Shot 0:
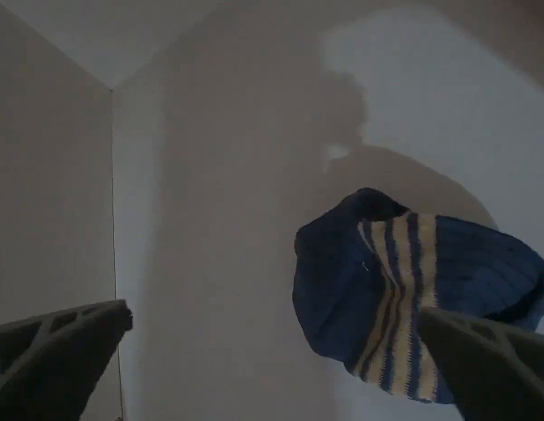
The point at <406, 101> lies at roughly 0.297 meters from the camera.
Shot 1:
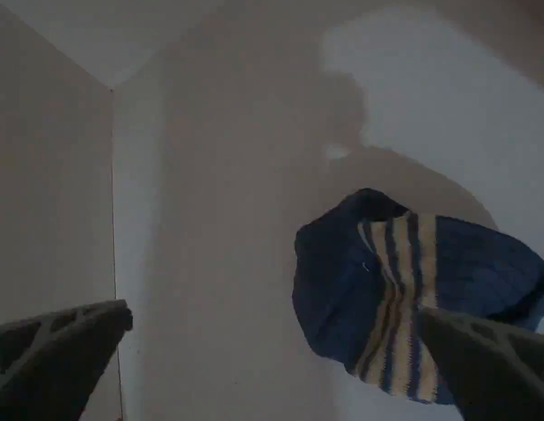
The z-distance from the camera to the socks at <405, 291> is 0.195 meters.
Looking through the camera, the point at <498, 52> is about 0.271 meters away.
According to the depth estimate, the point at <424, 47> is 0.305 meters from the camera.
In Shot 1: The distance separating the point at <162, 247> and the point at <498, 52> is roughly 0.295 meters.
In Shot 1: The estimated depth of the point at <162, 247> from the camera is 0.378 meters.
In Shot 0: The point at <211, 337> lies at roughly 0.314 meters from the camera.
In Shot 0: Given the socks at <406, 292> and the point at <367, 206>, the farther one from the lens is the point at <367, 206>.
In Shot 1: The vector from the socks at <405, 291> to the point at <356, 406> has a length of 0.085 meters.
